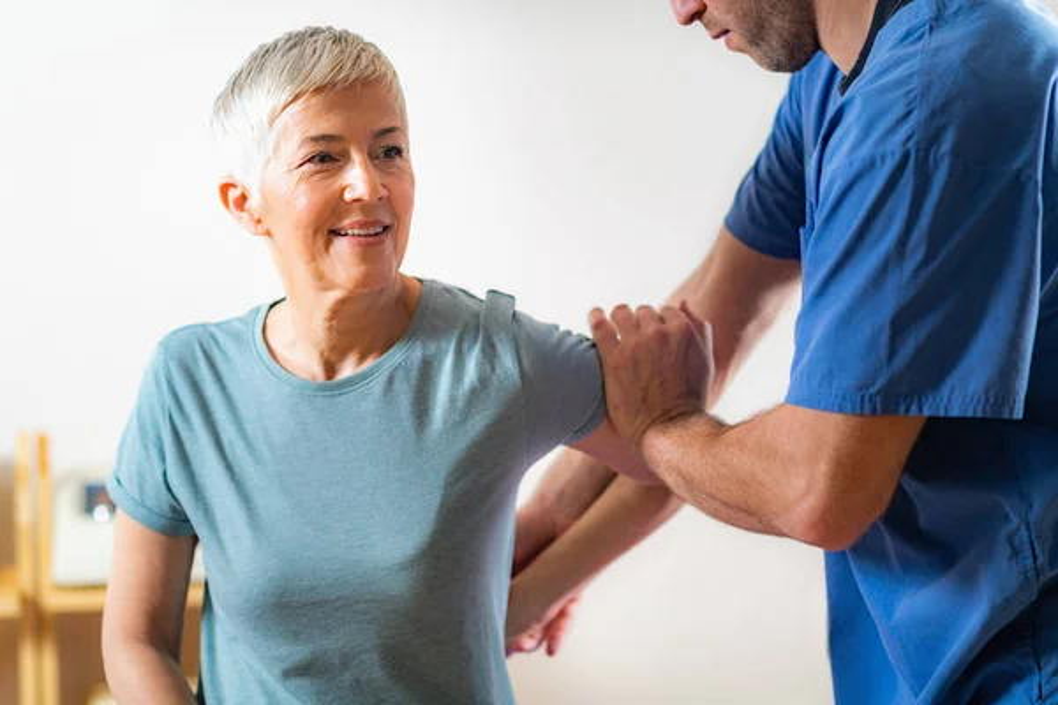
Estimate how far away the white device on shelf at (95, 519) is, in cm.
281.8
